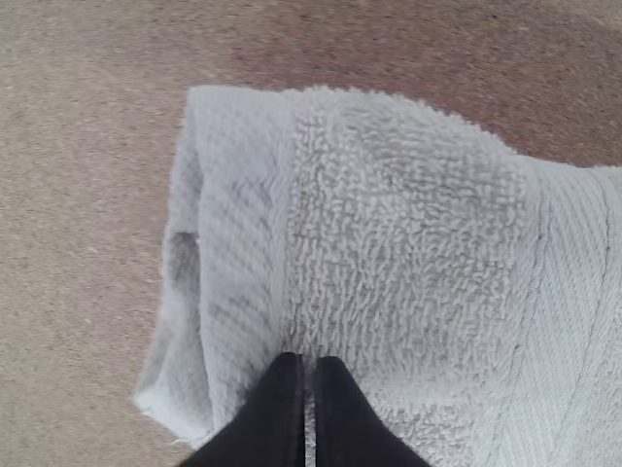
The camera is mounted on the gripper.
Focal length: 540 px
Query: Answer this for the image: the spot at (94, 279) closer to the camera than the spot at (369, 385)?
A: Yes
B: No
Result: B
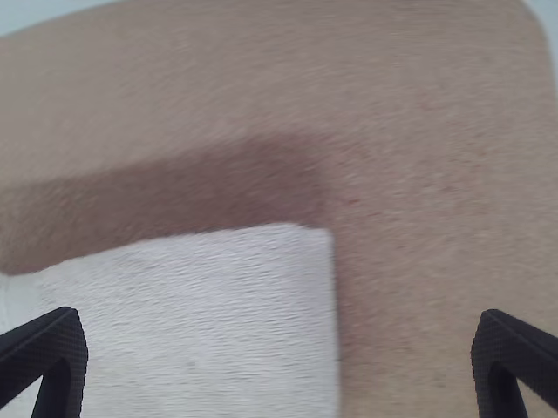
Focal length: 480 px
Query: Answer this for the image: the spot at (18, 367) closer to the camera than the towel near (193, 331)?
A: Yes
B: No
Result: A
